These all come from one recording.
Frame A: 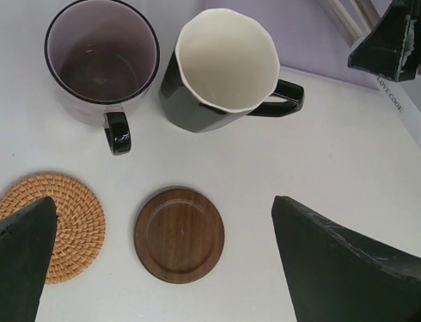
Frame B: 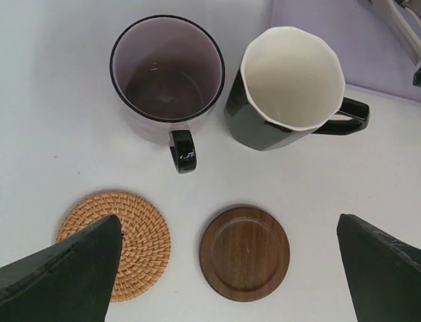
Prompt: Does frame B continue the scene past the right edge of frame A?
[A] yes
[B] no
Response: B

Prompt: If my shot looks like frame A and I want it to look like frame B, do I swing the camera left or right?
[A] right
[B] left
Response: B

